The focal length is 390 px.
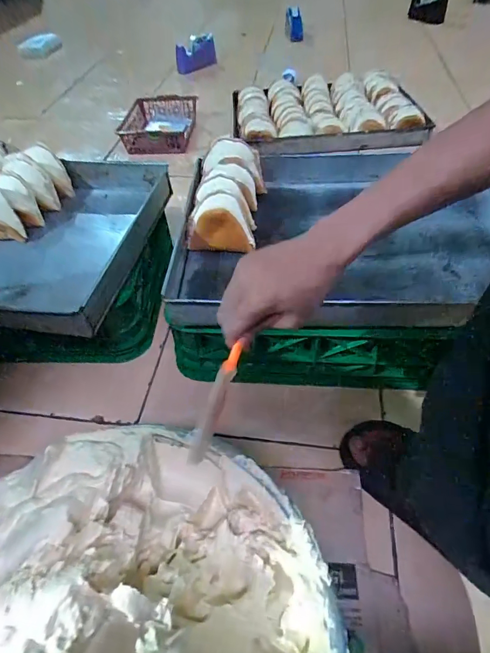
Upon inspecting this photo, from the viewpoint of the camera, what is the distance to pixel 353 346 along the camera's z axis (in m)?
0.61

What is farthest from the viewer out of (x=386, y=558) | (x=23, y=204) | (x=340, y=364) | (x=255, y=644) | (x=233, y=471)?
(x=23, y=204)

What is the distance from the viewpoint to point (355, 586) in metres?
0.49

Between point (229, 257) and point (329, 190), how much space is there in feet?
0.95

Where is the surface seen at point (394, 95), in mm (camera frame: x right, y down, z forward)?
(515, -795, 1331)

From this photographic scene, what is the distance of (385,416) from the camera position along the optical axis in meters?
0.66

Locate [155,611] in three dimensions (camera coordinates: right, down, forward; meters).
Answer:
(-0.069, 0.218, 0.296)

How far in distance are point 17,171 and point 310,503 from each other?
768 millimetres

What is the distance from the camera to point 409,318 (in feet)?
1.81

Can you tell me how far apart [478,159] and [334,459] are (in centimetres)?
44.1

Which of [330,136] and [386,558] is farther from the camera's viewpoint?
[330,136]

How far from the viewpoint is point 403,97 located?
1.33m

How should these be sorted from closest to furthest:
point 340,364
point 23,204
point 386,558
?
1. point 386,558
2. point 340,364
3. point 23,204

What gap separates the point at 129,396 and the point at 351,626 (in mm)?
469

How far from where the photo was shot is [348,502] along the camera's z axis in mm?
541

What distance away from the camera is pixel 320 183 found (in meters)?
0.81

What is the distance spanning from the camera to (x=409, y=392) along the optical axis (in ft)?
2.17

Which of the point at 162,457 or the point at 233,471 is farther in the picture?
the point at 162,457

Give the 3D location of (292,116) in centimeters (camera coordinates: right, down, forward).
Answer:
(14.6, -64.9, 119.6)

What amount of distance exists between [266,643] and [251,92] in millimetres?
1512

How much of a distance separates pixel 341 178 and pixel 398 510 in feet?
2.03

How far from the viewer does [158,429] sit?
454mm
